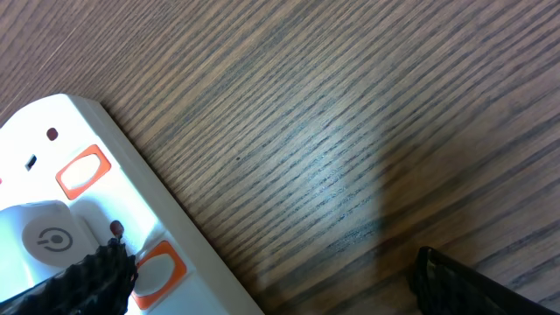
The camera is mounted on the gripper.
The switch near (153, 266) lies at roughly 0.11 metres from the camera.
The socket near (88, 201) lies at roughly 0.12 metres from the camera.
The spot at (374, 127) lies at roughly 0.11 metres from the camera.
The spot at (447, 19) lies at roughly 0.10 metres from the camera.
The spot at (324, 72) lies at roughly 0.11 metres from the camera.
